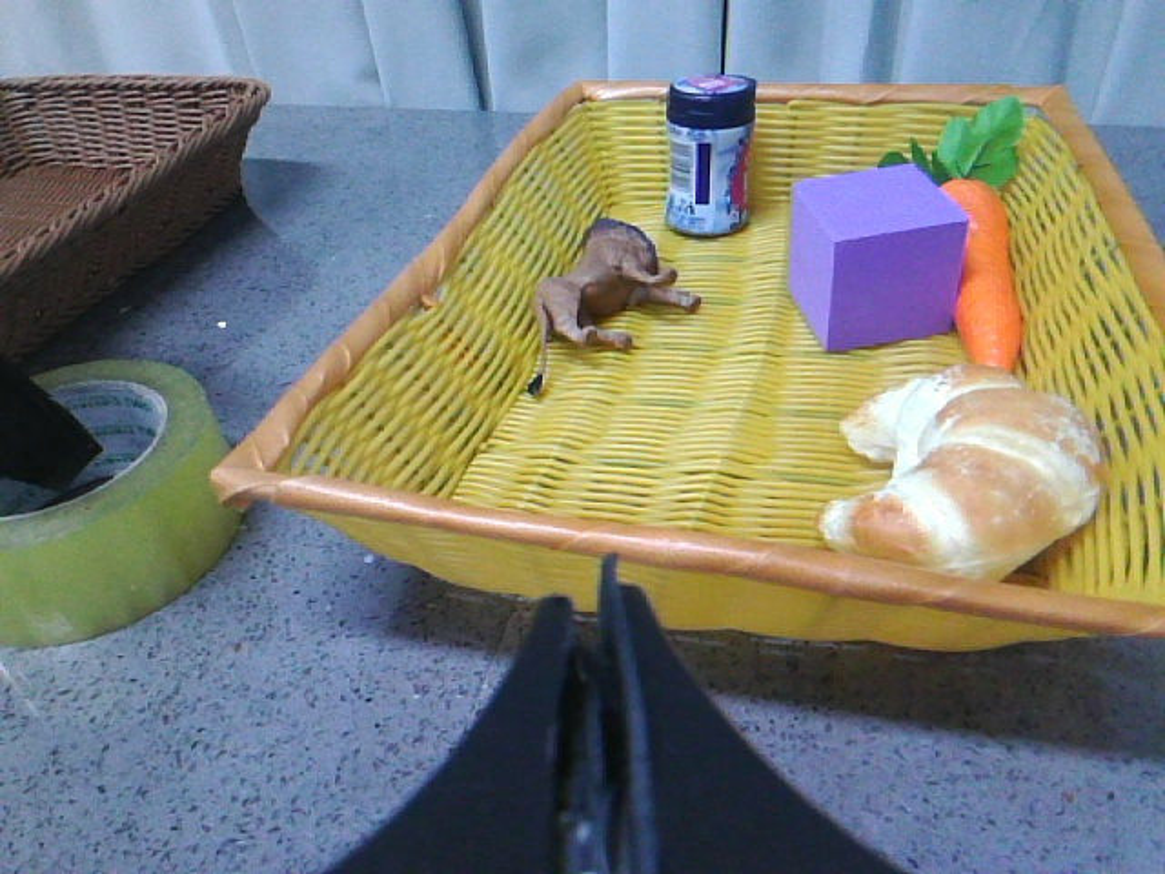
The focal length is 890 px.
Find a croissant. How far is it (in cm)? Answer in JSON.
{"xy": [996, 459], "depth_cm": 27.5}
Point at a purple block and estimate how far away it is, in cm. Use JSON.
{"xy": [880, 235], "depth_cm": 38.2}
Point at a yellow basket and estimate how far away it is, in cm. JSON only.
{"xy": [688, 454], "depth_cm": 36.1}
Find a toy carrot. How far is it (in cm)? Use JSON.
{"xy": [972, 162], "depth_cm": 47.6}
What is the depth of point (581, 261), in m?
0.445
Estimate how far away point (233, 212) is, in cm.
60.5
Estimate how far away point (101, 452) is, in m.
0.356
